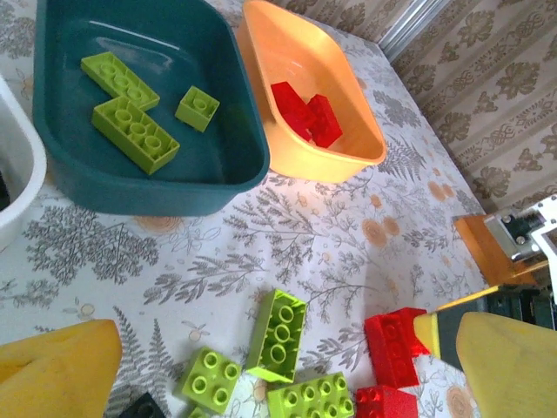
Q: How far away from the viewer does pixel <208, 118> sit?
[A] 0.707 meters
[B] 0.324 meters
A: [B] 0.324 meters
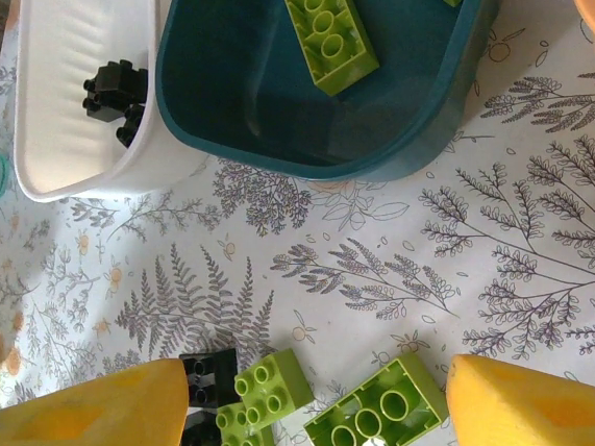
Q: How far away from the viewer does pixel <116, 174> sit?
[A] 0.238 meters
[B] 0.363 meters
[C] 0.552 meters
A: [A] 0.238 meters
